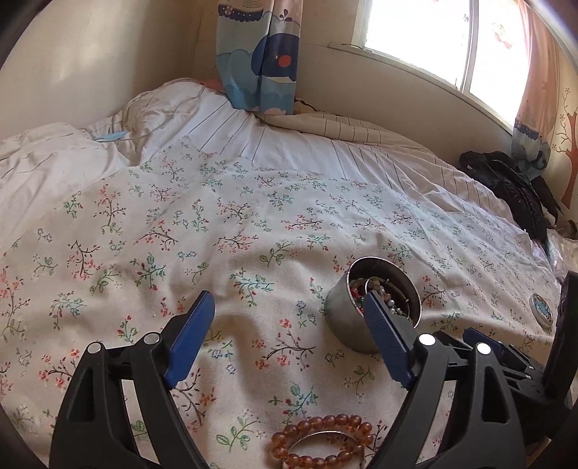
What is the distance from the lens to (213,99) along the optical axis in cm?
61.2

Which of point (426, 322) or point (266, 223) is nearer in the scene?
point (426, 322)

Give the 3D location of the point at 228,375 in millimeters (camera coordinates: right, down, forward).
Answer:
(-47, 112, 147)

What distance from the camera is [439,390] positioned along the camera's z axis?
0.043 meters

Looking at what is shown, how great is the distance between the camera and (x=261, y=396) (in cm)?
14.2

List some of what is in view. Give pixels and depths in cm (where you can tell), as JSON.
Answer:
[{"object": "amber bead bracelet", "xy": [322, 444]}, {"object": "whale-print curtain", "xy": [260, 72], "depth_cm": 68.4}, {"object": "black garment", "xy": [506, 180]}, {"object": "floral bedspread", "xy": [217, 235], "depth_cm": 29.8}, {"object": "round metal tin", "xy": [347, 325], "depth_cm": 19.4}, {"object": "small round patterned disc", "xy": [542, 310]}]

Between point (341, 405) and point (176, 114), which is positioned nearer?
point (341, 405)

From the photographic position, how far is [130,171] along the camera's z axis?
0.301m

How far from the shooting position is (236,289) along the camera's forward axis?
213 millimetres

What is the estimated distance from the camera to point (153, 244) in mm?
225

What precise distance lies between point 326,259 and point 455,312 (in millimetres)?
192

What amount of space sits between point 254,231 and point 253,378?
0.183m

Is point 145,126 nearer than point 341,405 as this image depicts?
No

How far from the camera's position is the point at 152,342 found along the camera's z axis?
65mm

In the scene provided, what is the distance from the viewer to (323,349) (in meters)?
0.186

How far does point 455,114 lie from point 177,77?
1.384m

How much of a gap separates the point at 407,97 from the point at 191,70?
1075 mm

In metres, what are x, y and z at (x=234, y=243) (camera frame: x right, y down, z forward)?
(-0.063, 0.010, 0.263)
